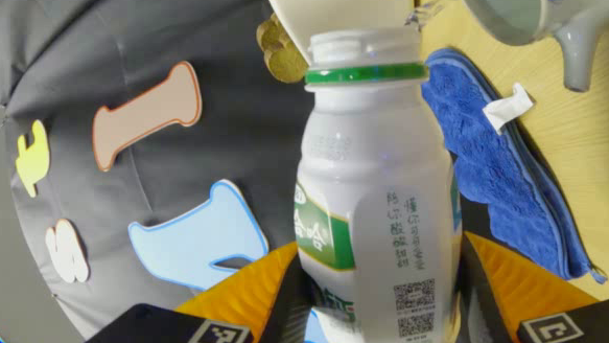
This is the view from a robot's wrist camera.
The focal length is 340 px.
What distance is point 499,117 from the camera at?
Answer:
0.243 m
What distance is point 563,211 from the camera at?
Answer:
0.239 m
What distance is point 442,233 from the camera at?
Answer:
0.093 m
What distance is point 529,123 from the camera at?
Answer:
0.248 m
What distance is point 343,216 from the camera at?
Answer:
0.092 m
What distance is point 416,123 from the camera at?
Answer:
0.088 m
Please estimate how far point 416,123 lies from point 343,216.
Answer:
0.036 m
